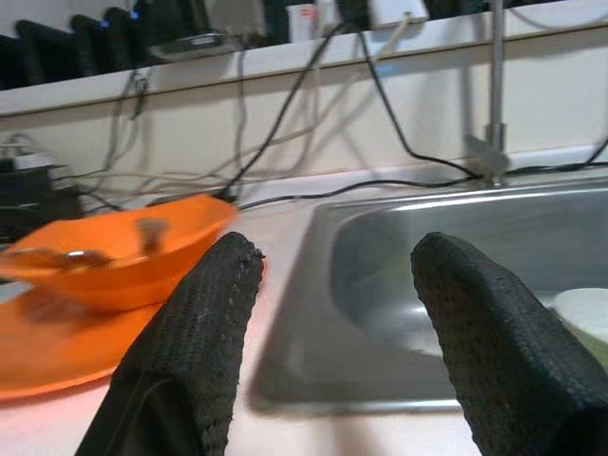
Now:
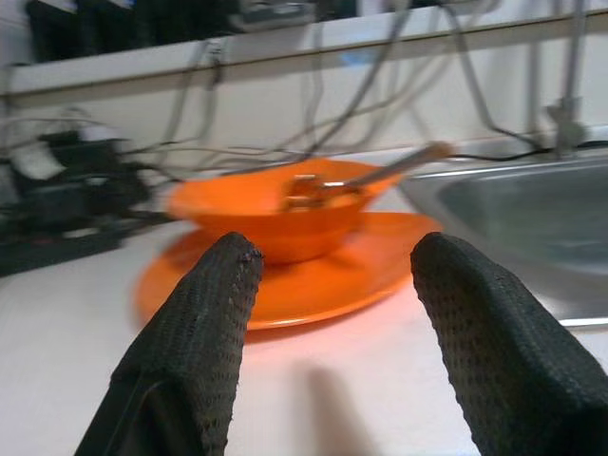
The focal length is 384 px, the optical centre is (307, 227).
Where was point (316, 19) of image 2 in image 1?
[241, 47]
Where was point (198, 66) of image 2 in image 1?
[126, 94]
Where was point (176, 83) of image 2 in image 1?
[111, 110]
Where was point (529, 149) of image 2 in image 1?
[463, 175]
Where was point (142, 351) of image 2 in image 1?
on the gripper
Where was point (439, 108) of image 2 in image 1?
[369, 133]
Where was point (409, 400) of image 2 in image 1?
out of view
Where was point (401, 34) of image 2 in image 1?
[321, 62]
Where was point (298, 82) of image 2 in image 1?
[226, 109]
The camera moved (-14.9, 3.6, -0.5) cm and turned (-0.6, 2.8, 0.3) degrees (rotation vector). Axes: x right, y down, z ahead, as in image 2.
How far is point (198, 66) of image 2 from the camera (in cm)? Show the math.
In image 1: (126, 94)
Lens distortion: small
Without the rotation = (126, 94) rotated by (0.6, -2.8, -0.3) degrees = (101, 87)
Parallax in x = 101 - 198 = -97 px
Pixels from centre = 101 - 307 = -206 px
Depth = (focal length · move right - pixels from centre · move ahead) / parallax = (384 · (-14.9) - (-206) · (-0.5)) / (-97) = (-5721.6 - 103) / (-97) = -5824.6 / (-97) = 60.0 cm
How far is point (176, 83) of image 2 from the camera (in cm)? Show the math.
In image 1: (111, 110)
Lens distortion: small
Without the rotation = (111, 110) rotated by (0.6, -2.8, -0.3) degrees = (85, 103)
Parallax in x = 85 - 176 = -91 px
Pixels from centre = 85 - 307 = -222 px
Depth = (focal length · move right - pixels from centre · move ahead) / parallax = (384 · (-14.9) - (-222) · (-0.5)) / (-91) = (-5721.6 - 111) / (-91) = -5832.6 / (-91) = 64.1 cm
